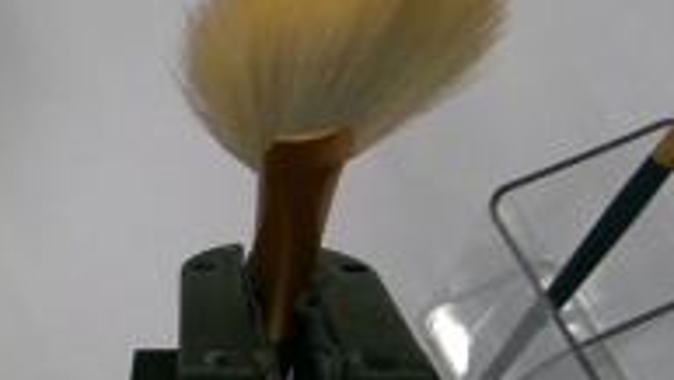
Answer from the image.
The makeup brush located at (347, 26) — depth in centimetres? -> 8.1 cm
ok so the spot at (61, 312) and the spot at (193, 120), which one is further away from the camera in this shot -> the spot at (193, 120)
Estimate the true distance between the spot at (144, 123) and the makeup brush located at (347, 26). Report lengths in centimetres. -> 25.4 cm
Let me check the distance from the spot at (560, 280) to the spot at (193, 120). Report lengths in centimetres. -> 16.1 cm
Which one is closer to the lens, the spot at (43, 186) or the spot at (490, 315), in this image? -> the spot at (490, 315)
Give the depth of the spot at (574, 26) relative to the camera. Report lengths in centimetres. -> 36.0 cm
